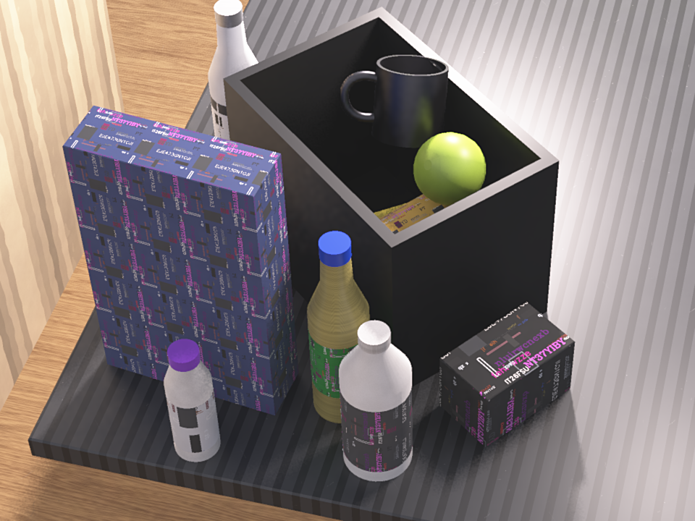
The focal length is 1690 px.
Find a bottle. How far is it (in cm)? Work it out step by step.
Position in the image: (333, 321)
Edge pixels: (308, 328), (360, 325)
Span in pixels = √((360 - 308)² + (328 - 325)²) = 52 px
Actual span ≈ 5.0 cm
Distance = focal length × actual span / span in pixels = 1690 × 5.0 / 52 = 162.5 cm
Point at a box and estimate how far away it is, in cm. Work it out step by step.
Position in the image: (186, 252)
Edge pixels: (87, 268), (288, 252)
Span in pixels = √((288 - 87)² + (268 - 252)²) = 202 px
Actual span ≈ 20.6 cm
Distance = focal length × actual span / span in pixels = 1690 × 20.6 / 202 = 172.3 cm
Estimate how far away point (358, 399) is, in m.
1.573
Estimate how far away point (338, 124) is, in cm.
187.8
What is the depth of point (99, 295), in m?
1.692
